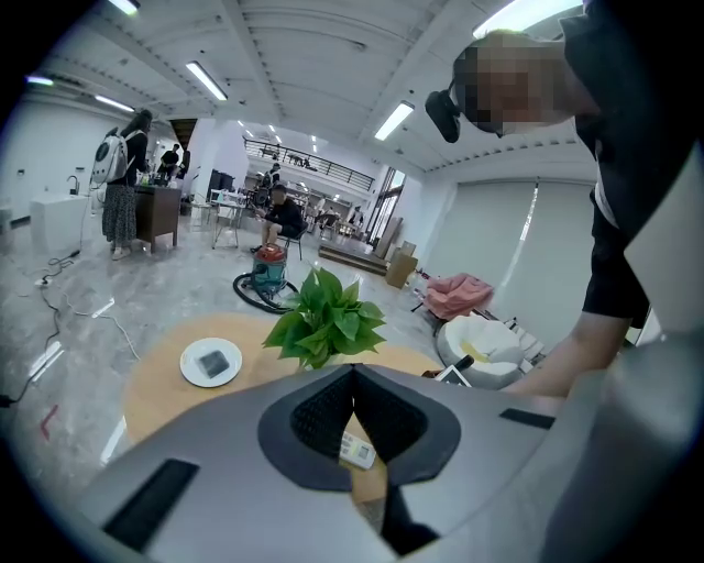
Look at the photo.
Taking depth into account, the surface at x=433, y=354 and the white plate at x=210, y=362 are 178.4 centimeters apart.
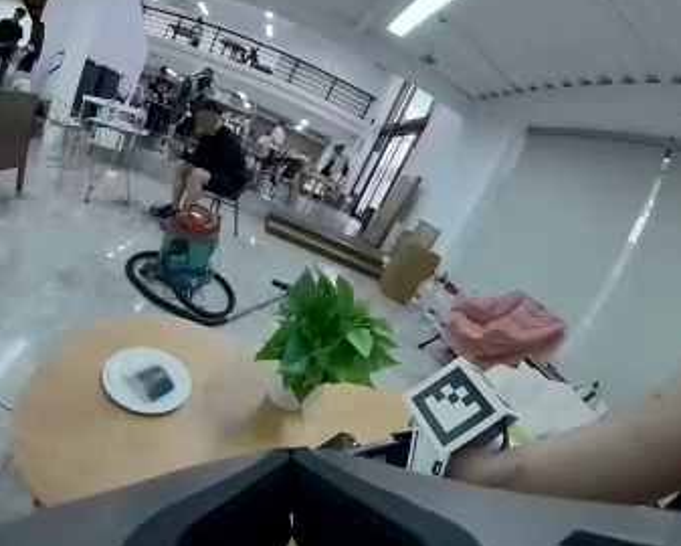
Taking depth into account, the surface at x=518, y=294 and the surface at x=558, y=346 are 56.6 centimeters apart.
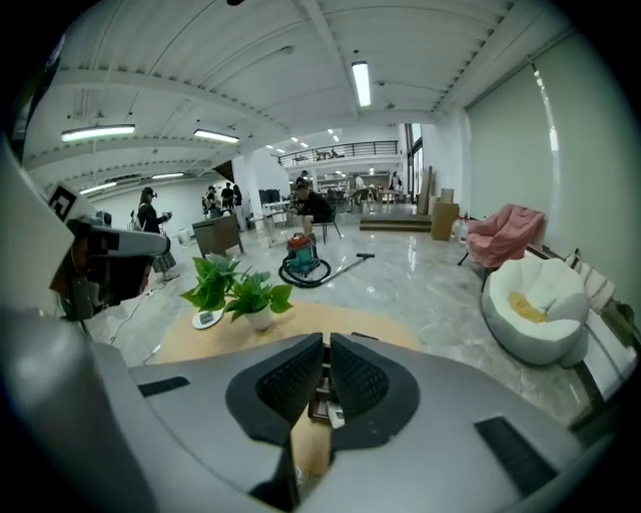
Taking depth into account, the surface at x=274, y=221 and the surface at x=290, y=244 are 297.9 centimeters apart.
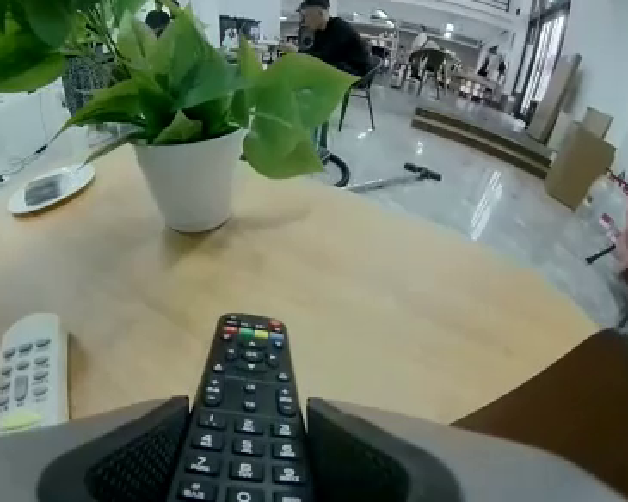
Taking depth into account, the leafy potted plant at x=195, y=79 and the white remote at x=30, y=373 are 22.6 centimeters apart.
